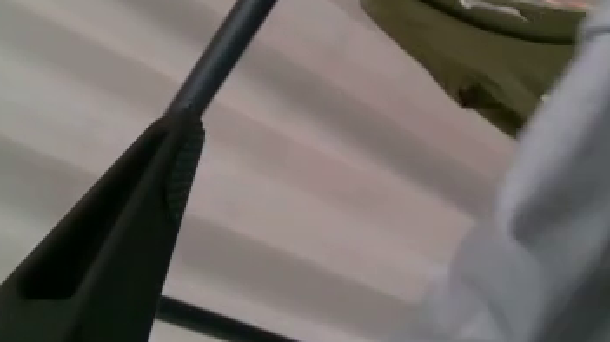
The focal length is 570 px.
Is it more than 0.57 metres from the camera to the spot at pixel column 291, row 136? yes
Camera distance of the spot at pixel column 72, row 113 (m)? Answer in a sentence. From where the picture was taken, the spot at pixel column 72, row 113 is about 1.07 metres away.
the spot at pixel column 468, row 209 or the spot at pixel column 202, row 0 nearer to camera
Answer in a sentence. Of the spot at pixel column 202, row 0 and the spot at pixel column 468, row 209, the one nearer the lens is the spot at pixel column 202, row 0.
